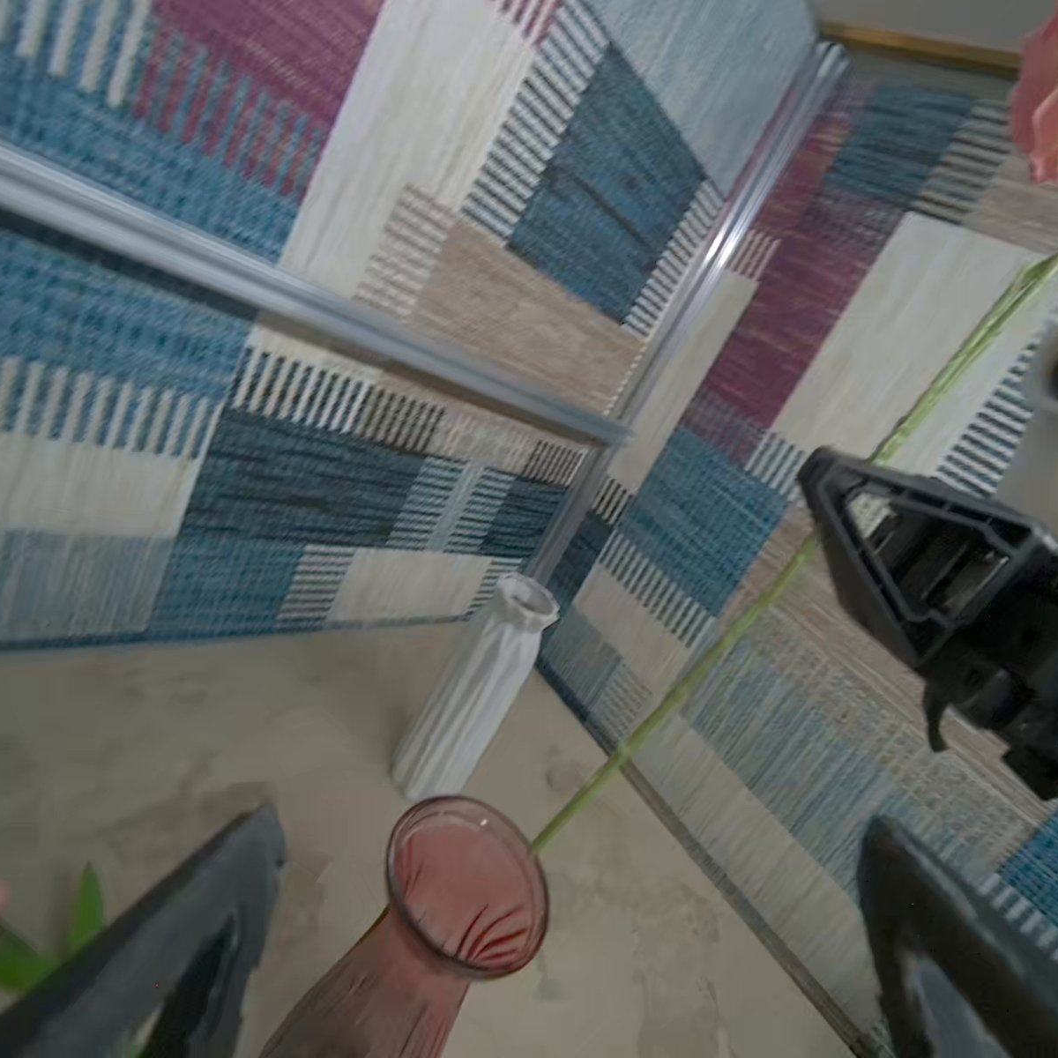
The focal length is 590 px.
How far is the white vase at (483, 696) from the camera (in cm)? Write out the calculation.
True size ~ 7.4 cm
Edge pixels: (443, 673), (508, 710)
Apparent size = sqrt((508 - 443)**2 + (710 - 673)**2) = 75 px
Distance from the camera = focal length * true size / apparent size = 590 * 7.4 / 75 = 58.2 cm
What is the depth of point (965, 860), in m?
0.661
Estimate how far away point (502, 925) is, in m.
0.341
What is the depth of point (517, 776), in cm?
74.4
